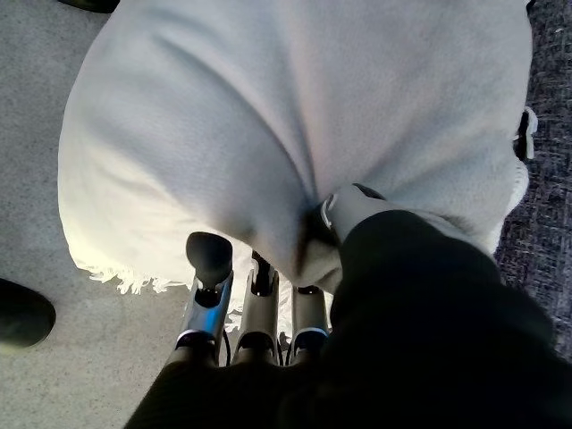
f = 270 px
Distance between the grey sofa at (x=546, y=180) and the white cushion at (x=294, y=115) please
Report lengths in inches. approx 6.6 in
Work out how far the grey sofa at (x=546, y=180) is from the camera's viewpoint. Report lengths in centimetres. It's about 16.3 cm away.
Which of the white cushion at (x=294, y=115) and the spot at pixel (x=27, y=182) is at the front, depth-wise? The white cushion at (x=294, y=115) is in front.
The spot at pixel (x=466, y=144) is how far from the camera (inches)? I'd say 3.9 in.
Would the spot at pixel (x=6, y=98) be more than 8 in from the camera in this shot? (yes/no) Yes.
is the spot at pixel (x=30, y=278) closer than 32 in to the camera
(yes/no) Yes.
